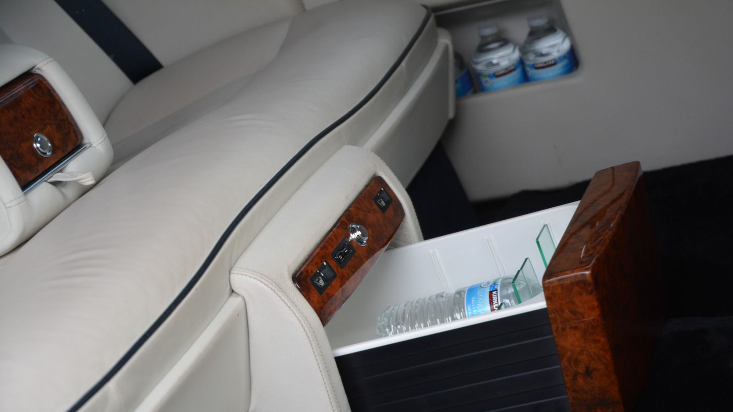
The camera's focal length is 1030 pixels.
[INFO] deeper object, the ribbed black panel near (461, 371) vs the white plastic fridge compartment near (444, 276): white plastic fridge compartment
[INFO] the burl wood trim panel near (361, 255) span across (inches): 2.5
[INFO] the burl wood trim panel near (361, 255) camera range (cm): 116.6
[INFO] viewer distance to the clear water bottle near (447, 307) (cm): 120.1
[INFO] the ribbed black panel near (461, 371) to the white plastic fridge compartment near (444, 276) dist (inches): 8.1
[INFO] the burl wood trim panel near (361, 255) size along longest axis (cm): 15.9
